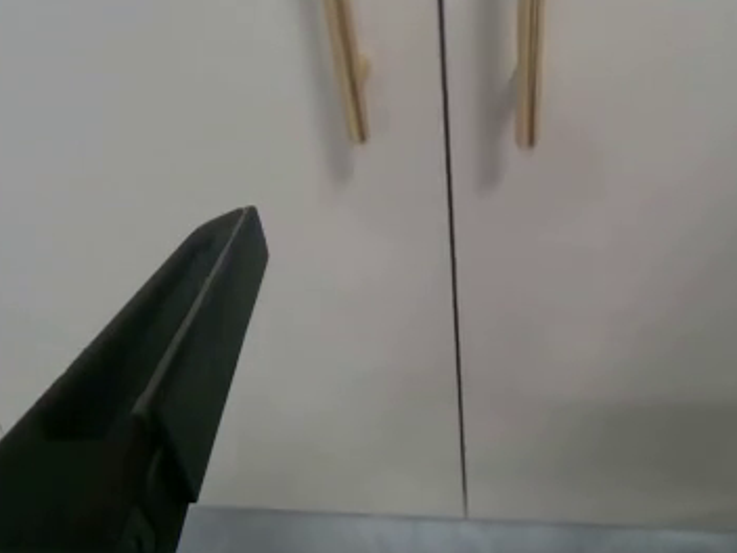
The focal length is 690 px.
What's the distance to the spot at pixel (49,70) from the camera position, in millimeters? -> about 340 mm
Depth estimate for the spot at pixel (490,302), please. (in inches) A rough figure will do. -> about 17 in
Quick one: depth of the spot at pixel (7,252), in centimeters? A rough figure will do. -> about 44 cm
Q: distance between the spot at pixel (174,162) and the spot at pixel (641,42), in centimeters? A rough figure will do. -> about 24 cm
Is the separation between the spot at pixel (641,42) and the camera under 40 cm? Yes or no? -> yes
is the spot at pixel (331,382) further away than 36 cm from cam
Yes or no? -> yes
